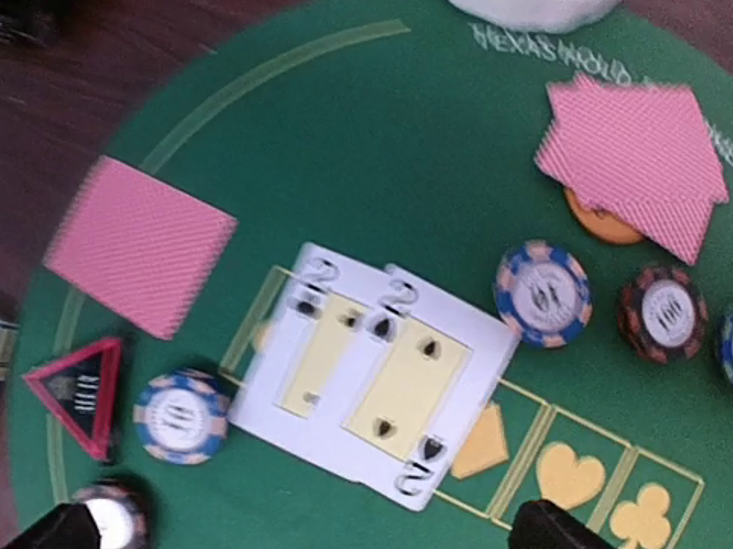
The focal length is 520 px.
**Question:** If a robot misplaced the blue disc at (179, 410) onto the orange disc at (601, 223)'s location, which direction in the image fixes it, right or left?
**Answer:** left

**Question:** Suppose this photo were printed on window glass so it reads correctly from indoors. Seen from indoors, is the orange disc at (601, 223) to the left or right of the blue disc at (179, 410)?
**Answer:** right

